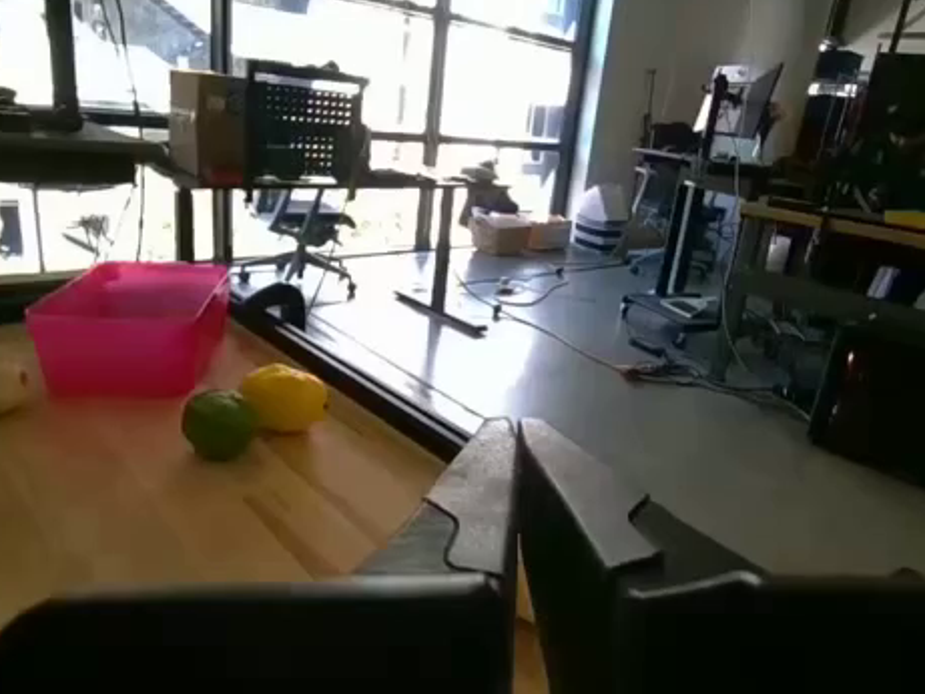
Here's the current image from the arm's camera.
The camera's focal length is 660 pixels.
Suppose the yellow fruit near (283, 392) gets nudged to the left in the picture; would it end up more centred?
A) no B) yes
A
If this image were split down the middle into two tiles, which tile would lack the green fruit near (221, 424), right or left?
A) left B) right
B
